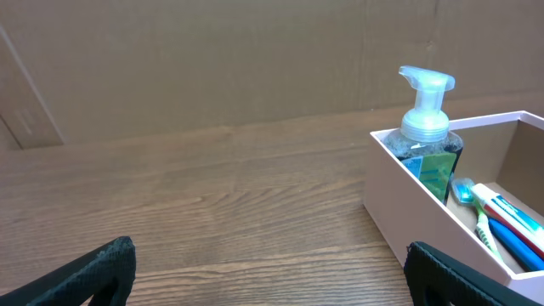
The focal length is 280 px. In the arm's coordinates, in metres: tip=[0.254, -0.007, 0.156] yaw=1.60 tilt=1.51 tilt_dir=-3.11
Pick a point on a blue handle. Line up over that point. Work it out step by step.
Blue handle: at (522, 252)
Where the gripper would land: below the picture
Gap right in the picture ≈ 0.222 m
Gap up in the picture ≈ 0.113 m
Picture right, in the arm's axes = (cos(yaw), sin(yaw)) = (cos(1.60), sin(1.60)) = (-0.029, 1.000)
Picture up, in the arm's axes = (-sin(yaw), cos(yaw)) = (-1.000, -0.029)
Move = gap right × picture right + gap up × picture up = 0.222 × (-0.029, 1.000) + 0.113 × (-1.000, -0.029) = (-0.119, 0.219) m
Goal = tip + move = (0.254, -0.007) + (-0.119, 0.219) = (0.135, 0.212) m
Distance to move = √((-0.119)² + 0.219²) = 0.249 m
Lined up before moving (within 0.02 m)? 0.249 ≥ 0.02, so no
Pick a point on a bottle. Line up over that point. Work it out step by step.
Bottle: at (423, 144)
Where the gripper would land: below the picture
Gap right in the picture ≈ 0.140 m
Gap up in the picture ≈ 0.167 m
Picture right, in the arm's axes = (cos(yaw), sin(yaw)) = (cos(1.60), sin(1.60)) = (-0.029, 1.000)
Picture up, in the arm's axes = (-sin(yaw), cos(yaw)) = (-1.000, -0.029)
Move = gap right × picture right + gap up × picture up = 0.140 × (-0.029, 1.000) + 0.167 × (-1.000, -0.029) = (-0.171, 0.135) m
Goal = tip + move = (0.254, -0.007) + (-0.171, 0.135) = (0.083, 0.128) m
Distance to move = √((-0.171)² + 0.135²) = 0.218 m
Lined up before moving (within 0.02 m)? 0.218 ≥ 0.02, so no
